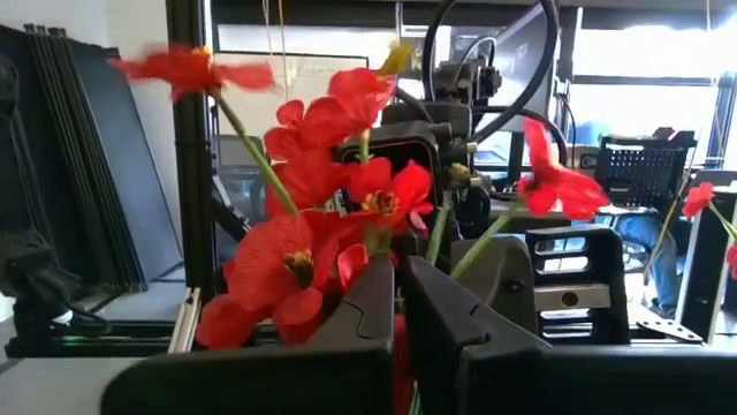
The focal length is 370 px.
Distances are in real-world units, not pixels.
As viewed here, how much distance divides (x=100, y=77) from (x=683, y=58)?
4620 mm

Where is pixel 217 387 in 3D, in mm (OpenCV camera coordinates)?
(-15, 17, 36)

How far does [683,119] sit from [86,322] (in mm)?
4385

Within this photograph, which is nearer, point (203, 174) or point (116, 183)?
point (203, 174)

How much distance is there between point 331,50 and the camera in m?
2.956

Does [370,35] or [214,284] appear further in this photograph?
[370,35]

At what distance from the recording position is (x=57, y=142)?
2.258 meters

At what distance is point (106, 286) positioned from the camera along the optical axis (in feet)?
7.990

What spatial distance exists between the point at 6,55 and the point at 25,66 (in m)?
0.091

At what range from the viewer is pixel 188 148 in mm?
475

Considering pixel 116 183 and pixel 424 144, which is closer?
pixel 424 144

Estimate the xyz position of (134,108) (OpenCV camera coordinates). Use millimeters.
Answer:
(-1761, -717, 2696)

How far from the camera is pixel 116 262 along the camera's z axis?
2413 millimetres

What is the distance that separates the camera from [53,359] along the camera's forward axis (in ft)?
1.685

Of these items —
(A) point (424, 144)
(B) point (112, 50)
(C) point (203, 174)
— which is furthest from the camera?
(B) point (112, 50)

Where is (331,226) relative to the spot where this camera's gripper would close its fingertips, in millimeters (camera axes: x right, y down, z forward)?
(-27, -12, 26)

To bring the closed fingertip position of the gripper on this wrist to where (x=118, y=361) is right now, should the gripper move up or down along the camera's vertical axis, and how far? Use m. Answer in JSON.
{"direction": "down", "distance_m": 0.191}

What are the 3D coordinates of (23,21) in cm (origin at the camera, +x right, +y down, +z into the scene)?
(-198.8, -104.7, 210.1)

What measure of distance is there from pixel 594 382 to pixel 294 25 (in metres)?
3.273

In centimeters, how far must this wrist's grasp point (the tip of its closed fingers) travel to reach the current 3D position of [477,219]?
17.9

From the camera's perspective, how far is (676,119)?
3379mm

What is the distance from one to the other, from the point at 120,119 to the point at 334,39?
1636mm

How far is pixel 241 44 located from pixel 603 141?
259.4 cm

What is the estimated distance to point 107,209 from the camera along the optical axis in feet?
7.678

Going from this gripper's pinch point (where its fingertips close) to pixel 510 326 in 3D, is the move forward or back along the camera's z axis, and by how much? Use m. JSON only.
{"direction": "back", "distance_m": 0.041}

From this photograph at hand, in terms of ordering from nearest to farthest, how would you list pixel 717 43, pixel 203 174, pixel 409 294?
pixel 409 294 → pixel 203 174 → pixel 717 43

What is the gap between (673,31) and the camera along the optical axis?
3276 millimetres
